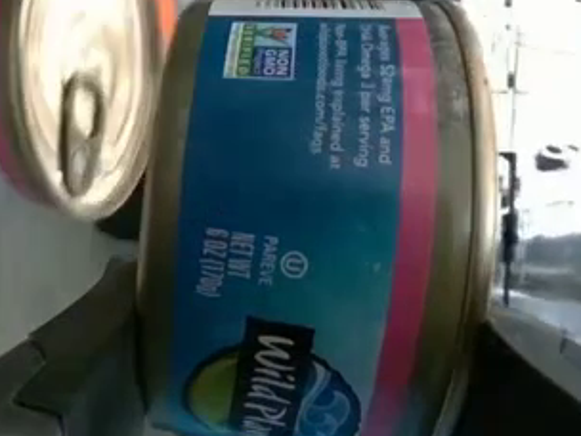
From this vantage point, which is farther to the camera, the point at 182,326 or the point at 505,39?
the point at 505,39

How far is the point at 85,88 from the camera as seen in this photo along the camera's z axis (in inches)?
5.79

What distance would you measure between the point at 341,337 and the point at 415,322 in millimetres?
10

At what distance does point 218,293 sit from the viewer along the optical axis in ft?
0.277

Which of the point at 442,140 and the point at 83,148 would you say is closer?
the point at 442,140

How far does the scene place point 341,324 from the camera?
85 mm

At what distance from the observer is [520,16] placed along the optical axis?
162.42 inches

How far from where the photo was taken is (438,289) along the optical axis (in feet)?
0.278

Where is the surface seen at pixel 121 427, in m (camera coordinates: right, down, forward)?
(-0.024, 0.030, 0.088)

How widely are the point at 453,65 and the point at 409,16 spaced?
0.012 metres

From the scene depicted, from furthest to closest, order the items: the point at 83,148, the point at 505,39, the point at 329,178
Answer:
the point at 505,39 → the point at 83,148 → the point at 329,178

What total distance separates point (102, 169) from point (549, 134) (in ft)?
13.814

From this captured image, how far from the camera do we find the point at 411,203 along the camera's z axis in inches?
3.28

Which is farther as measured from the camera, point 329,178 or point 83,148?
point 83,148

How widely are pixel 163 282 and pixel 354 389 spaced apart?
3.1cm

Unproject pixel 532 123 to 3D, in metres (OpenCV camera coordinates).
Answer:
(1.516, -0.606, 4.084)

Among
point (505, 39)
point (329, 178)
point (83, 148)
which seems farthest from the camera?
point (505, 39)

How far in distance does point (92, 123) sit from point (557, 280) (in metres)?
4.186

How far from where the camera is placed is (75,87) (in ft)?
0.473

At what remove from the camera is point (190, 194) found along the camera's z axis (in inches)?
3.26

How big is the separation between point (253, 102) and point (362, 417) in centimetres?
4.8

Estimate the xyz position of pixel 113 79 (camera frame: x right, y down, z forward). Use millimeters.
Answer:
(-46, -36, 157)

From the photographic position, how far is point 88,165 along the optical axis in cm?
15.1
